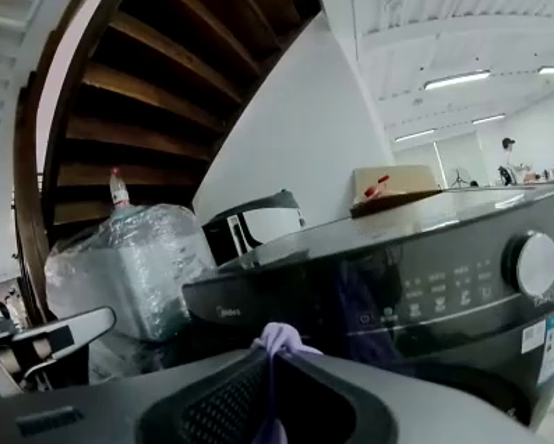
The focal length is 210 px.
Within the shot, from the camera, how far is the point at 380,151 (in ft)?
4.861

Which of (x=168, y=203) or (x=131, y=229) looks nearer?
(x=131, y=229)

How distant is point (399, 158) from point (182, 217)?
5972mm

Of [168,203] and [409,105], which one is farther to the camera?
[409,105]

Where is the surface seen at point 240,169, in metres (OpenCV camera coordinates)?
(-0.308, -0.452, 1.790)

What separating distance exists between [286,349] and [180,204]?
2.030m

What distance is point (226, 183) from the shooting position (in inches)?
72.90

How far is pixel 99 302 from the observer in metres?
0.475

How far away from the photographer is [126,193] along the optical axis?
2.418 ft

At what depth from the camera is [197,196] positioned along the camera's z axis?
196.4cm

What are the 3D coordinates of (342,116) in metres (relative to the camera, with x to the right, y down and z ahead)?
(0.492, -0.804, 1.509)

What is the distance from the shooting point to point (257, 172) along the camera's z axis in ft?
5.749

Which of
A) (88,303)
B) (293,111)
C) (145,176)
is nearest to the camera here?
(88,303)

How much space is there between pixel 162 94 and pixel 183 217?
900 millimetres

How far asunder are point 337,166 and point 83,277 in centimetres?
161.0

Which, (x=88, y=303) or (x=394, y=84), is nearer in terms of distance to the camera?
(x=88, y=303)

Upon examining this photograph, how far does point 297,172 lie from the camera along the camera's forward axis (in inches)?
65.46

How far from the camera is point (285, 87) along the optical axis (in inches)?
61.78

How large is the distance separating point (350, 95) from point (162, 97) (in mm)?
1299

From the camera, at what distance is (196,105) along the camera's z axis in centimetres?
140.9

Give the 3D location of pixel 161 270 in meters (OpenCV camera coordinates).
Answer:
(-0.355, 0.141, 0.585)

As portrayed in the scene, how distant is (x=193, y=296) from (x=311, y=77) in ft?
5.828

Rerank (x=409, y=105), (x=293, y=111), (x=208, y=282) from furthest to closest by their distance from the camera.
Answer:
(x=409, y=105)
(x=293, y=111)
(x=208, y=282)
